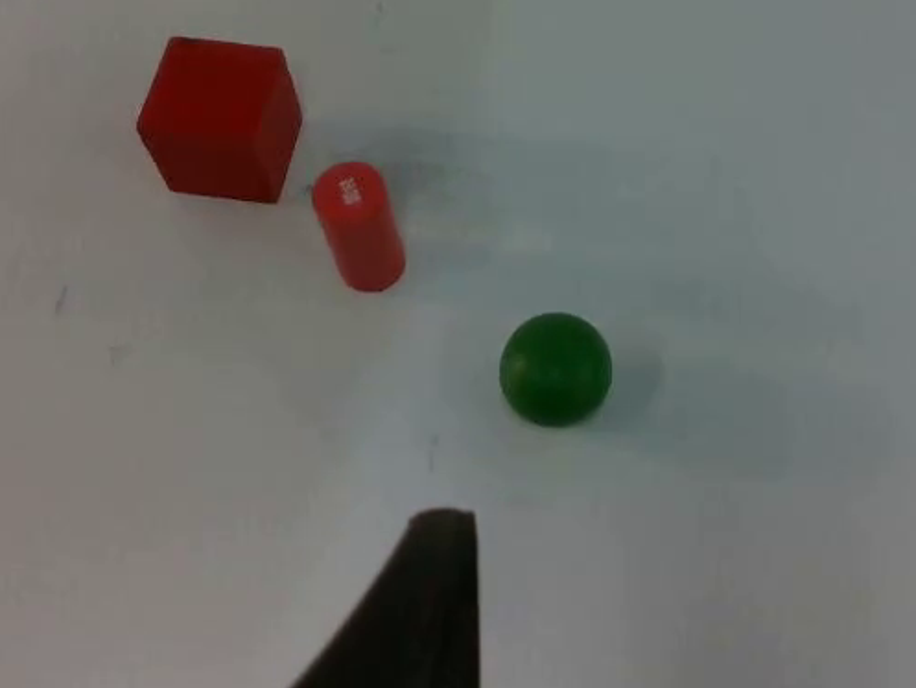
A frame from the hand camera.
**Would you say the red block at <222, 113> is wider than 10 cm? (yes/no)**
no

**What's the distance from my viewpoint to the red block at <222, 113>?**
45 cm.

